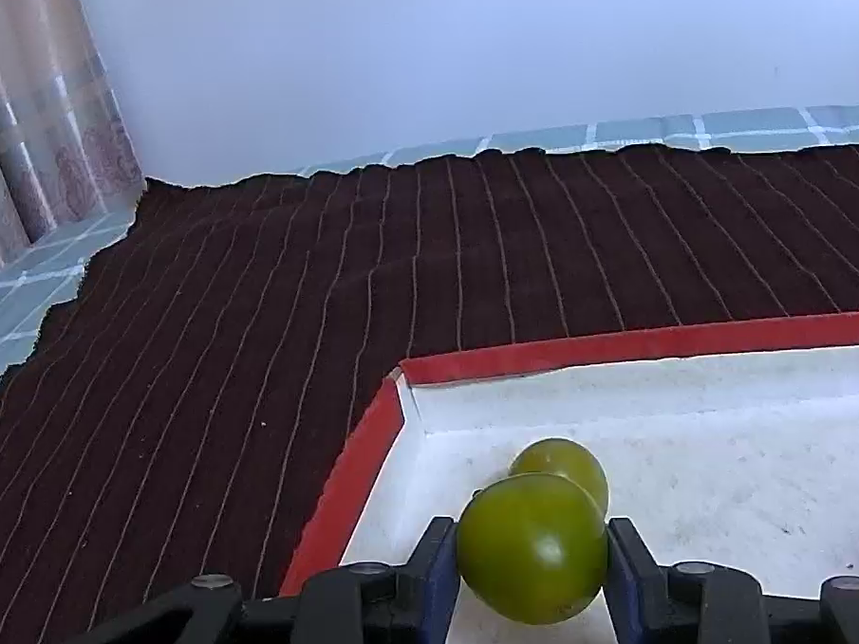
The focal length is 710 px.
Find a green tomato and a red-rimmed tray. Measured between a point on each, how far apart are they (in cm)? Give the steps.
Green tomato: pixel (532, 549), depth: about 13.1 cm
Red-rimmed tray: pixel (776, 330), depth: about 23.7 cm
Gap in the image plane: about 9.7 cm
Depth gap = 23.7 - 13.1 = 10.6 cm
Distance = sqrt(gap in the image plane^2 + depth gap^2) = sqrt(9.7^2 + 10.6^2) = 14.4 cm
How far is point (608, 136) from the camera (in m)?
0.540
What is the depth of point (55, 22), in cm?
84.1
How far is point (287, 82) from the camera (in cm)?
87.4
